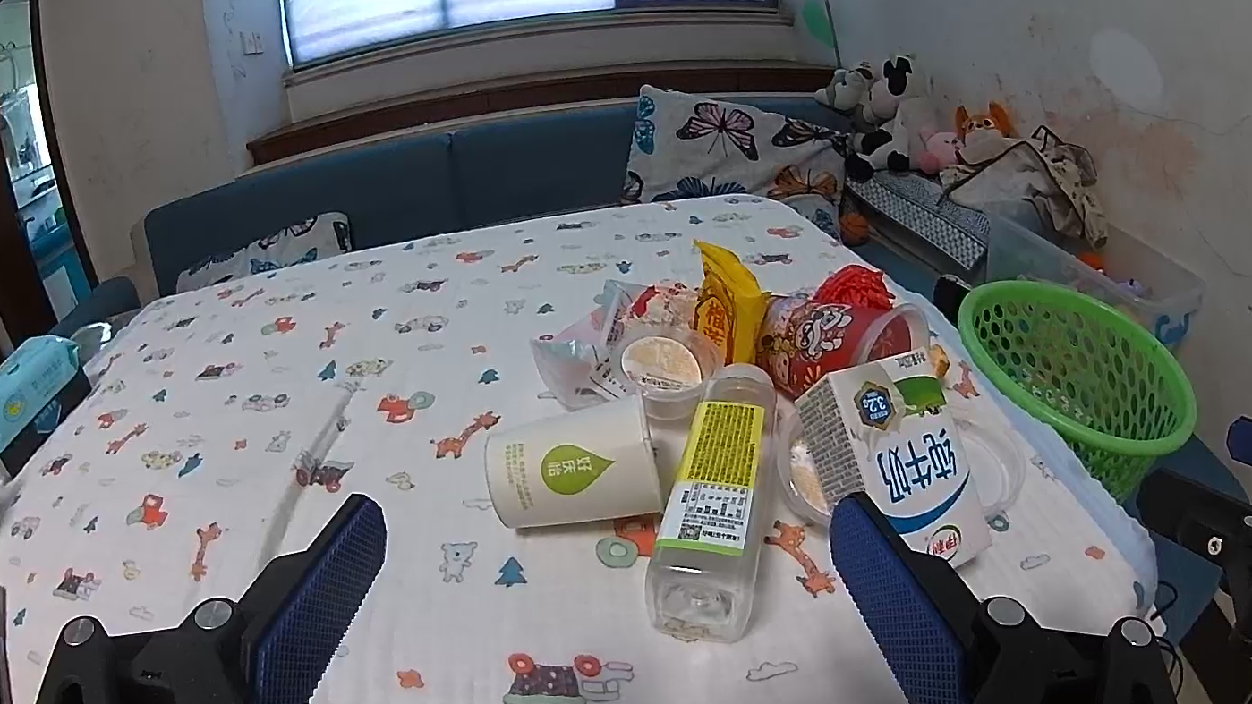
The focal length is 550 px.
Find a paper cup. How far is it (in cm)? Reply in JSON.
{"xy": [586, 463], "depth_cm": 25.3}
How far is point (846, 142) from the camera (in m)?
1.372
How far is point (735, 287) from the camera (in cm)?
32.9
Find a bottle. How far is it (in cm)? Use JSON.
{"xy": [701, 577], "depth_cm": 20.3}
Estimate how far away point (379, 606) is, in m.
0.245
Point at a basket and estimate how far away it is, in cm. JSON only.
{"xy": [1059, 351], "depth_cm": 45.8}
